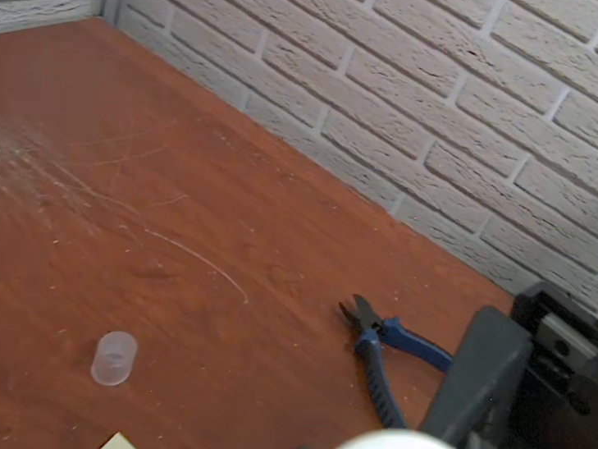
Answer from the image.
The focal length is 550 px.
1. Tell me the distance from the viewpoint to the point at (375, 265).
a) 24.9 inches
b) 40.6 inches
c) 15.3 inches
a
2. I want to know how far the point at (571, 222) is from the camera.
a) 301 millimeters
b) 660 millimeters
b
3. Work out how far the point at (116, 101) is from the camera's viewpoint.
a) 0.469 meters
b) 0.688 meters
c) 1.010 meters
b
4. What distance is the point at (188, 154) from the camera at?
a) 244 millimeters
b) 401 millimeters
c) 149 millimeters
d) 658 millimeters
d
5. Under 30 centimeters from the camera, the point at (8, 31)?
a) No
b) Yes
a
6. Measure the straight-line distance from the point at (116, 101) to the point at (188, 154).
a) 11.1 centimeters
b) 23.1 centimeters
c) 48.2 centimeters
a
